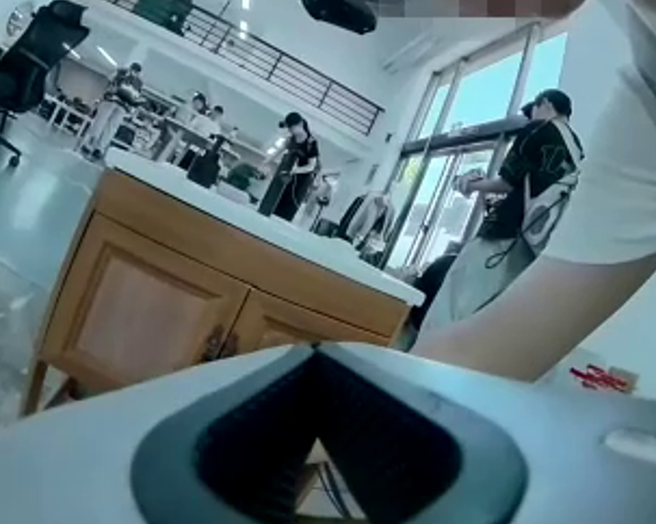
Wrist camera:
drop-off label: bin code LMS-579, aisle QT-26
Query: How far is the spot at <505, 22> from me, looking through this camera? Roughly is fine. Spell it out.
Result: three hundred eighty-three centimetres
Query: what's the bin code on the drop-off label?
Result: it's LMS-579
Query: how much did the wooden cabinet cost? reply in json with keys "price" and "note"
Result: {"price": null, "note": "can't tell the price from a photo"}
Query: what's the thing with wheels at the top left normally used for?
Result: sitting on
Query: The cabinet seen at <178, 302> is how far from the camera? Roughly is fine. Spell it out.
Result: forty-nine centimetres
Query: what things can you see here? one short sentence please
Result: there's a wooden cabinet with a white top, several people, a black office chair, big windows and a balcony railing.
